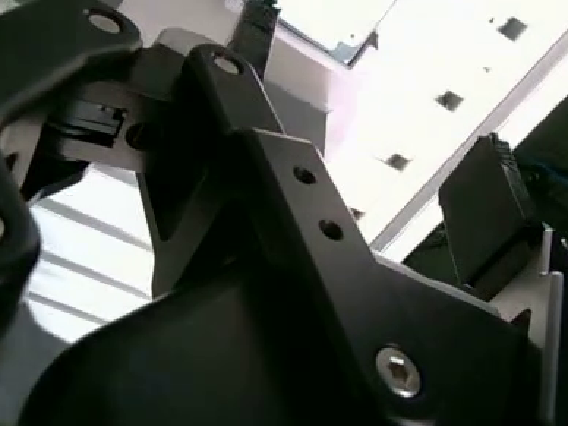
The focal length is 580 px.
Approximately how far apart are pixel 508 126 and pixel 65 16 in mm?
209

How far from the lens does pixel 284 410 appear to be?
0.07m

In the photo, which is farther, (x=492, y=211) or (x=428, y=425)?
(x=492, y=211)

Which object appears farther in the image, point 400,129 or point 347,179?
point 347,179

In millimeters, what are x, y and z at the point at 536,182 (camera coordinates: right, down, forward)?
(554, -67, 1233)

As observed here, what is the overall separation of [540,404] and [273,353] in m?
0.04

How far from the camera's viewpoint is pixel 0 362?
0.213 feet

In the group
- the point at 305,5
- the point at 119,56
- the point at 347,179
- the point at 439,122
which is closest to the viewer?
the point at 119,56

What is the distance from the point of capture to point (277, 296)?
0.08 metres

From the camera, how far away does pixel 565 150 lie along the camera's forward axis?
1.17 metres

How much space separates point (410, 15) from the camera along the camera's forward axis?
0.735ft

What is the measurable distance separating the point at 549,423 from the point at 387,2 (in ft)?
0.55

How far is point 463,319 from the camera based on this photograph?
0.308 ft

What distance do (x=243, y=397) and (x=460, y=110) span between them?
217 mm

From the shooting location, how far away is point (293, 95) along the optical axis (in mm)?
249

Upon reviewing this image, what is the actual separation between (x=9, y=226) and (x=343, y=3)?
0.557 ft

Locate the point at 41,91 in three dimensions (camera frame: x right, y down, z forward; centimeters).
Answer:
(-3.5, -1.7, 8.6)

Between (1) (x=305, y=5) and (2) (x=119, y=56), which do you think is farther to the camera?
(1) (x=305, y=5)

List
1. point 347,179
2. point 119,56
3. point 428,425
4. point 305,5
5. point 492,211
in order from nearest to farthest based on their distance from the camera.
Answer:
point 428,425, point 119,56, point 492,211, point 305,5, point 347,179

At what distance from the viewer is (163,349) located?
67 millimetres

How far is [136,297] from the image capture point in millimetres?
357

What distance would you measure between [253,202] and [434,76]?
0.593ft

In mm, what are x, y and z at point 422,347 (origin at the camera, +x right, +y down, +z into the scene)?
(18, 17, 74)
